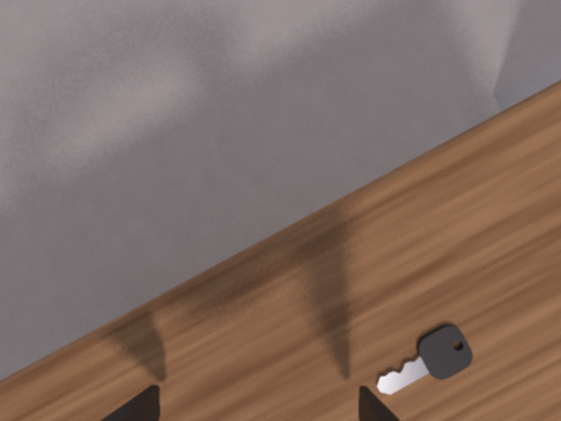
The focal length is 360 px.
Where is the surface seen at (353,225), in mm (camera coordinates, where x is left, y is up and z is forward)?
(-30, -6, 144)

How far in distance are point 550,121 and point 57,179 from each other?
1.119 metres

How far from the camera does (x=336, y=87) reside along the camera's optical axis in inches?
39.48

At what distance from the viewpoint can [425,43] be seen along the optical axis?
1.003 meters

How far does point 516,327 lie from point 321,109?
917 mm

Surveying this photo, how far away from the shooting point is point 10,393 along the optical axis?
14.4 centimetres

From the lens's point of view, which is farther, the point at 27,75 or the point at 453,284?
the point at 27,75

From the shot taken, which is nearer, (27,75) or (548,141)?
(548,141)

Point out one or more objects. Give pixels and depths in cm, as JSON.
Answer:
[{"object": "key", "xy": [431, 359], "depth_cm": 14.2}]

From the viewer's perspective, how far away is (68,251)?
1.002m

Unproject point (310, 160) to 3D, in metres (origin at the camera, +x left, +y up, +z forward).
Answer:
(-0.083, 0.137, 1.003)

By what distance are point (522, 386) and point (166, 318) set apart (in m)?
0.150

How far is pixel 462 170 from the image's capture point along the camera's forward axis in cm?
14.4

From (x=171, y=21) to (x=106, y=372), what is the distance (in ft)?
3.461

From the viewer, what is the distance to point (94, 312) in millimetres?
1003

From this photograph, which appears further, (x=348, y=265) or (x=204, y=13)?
(x=204, y=13)

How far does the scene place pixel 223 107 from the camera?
1.002m

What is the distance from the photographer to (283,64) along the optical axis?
1.002 metres
